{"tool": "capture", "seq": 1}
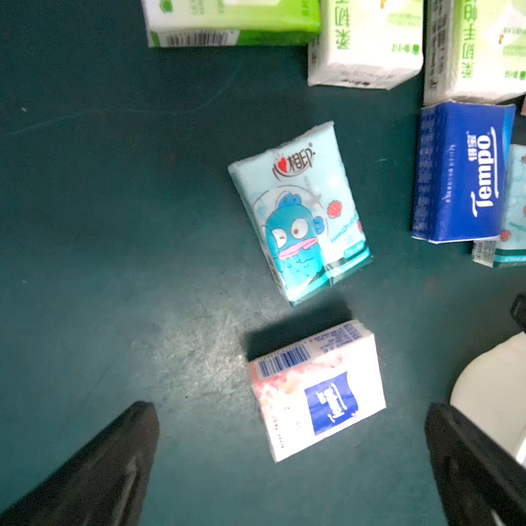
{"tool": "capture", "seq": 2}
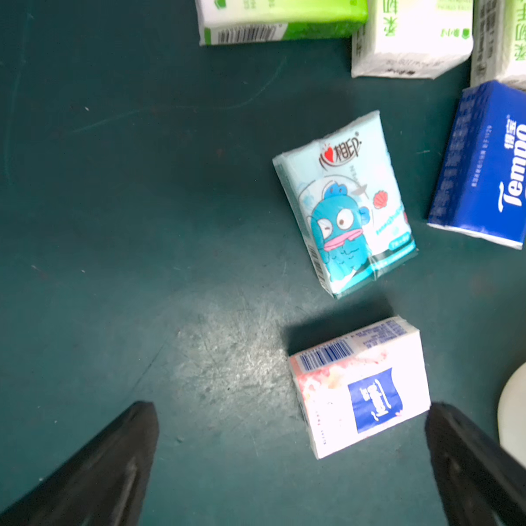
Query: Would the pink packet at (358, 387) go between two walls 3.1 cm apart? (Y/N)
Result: N
